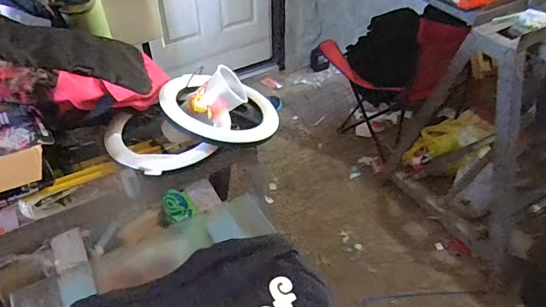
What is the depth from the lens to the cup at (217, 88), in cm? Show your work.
Edges: (231, 69), (191, 113)
Real size across the view ≈ 11.9 cm
Size in pixels = √((231 − 191)² + (113 − 69)²) = 59 px
Focal length ≈ 430 px
Distance from the camera = focal length × real size ÷ size in pixels = 430 × 11.9 ÷ 59 = 86.7 cm
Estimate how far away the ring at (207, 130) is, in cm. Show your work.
Edges: (158, 94), (279, 125)
Real size across the view ≈ 25.0 cm
Size in pixels = √((279 − 158)² + (125 − 94)²) = 125 px
Distance from the camera = focal length × real size ÷ size in pixels = 430 × 25.0 ÷ 125 = 86.0 cm
